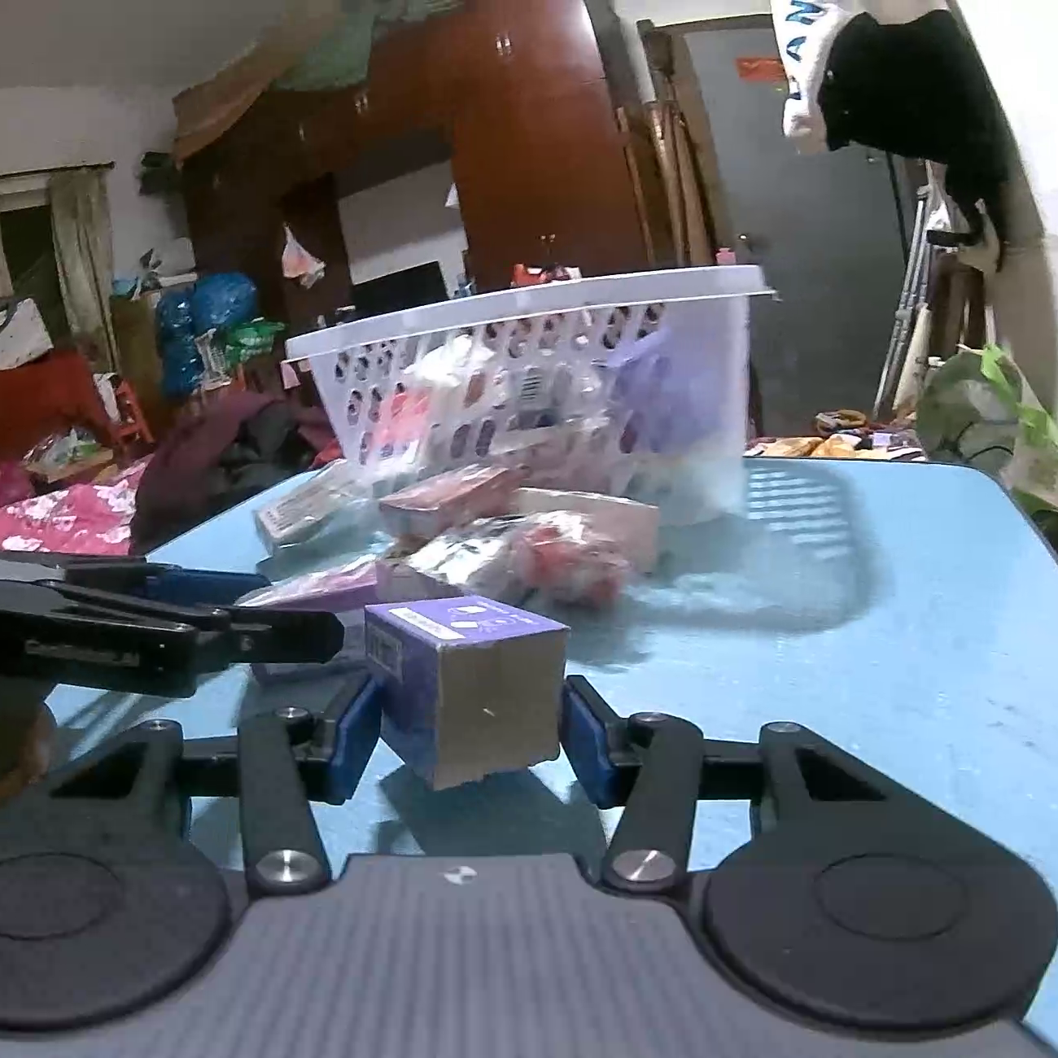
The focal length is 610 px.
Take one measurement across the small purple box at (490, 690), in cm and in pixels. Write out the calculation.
Actual size ≈ 3.9 cm
Opposite edges: (384, 699), (562, 684)
Apparent size = √((562 − 384)² + (699 − 684)²) = 179 px
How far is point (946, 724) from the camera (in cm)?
13.6
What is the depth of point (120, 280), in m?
3.052
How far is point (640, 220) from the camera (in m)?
1.997
